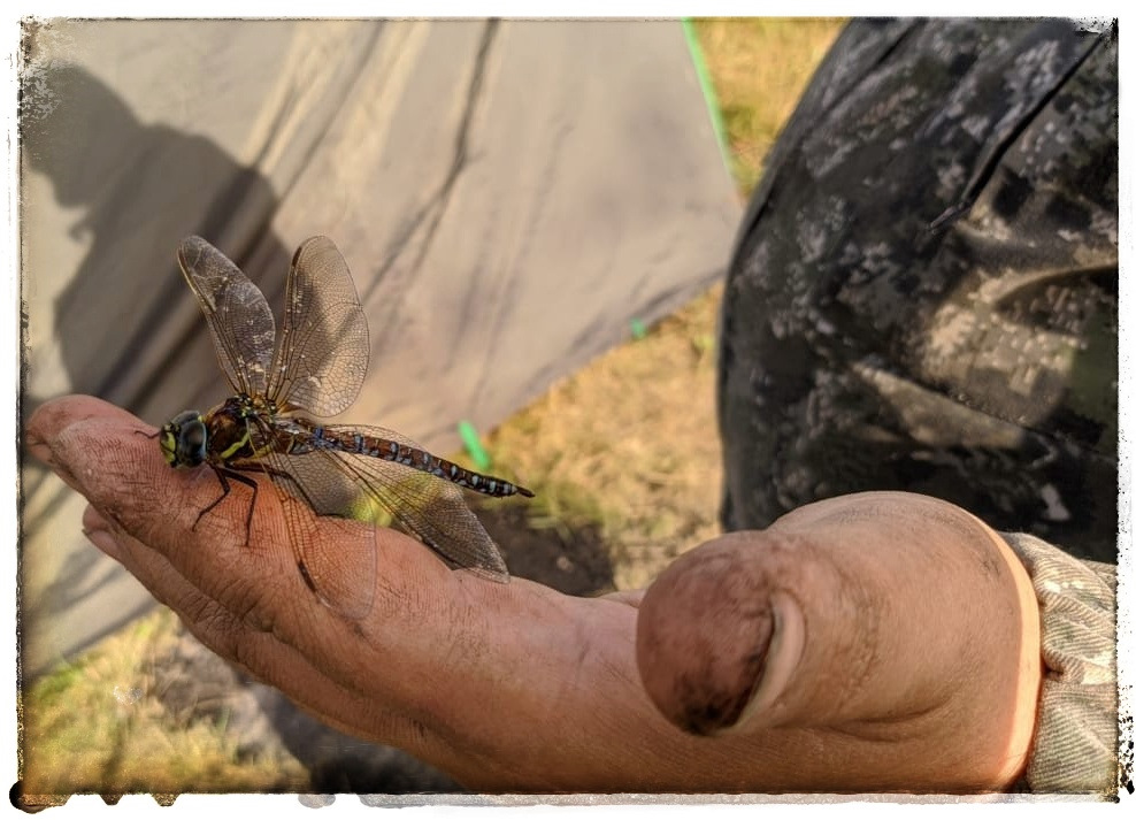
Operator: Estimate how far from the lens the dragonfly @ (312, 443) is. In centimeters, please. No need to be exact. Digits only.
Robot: 24
